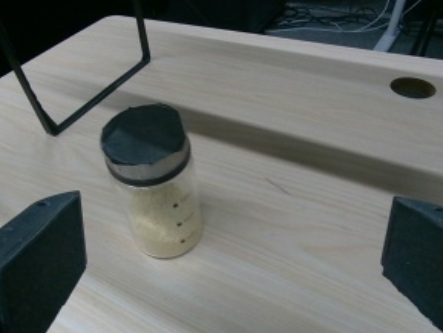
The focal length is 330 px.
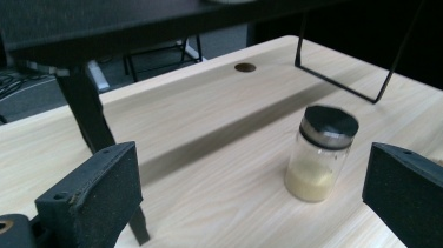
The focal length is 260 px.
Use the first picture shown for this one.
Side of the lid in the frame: left.
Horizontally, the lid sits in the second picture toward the right.
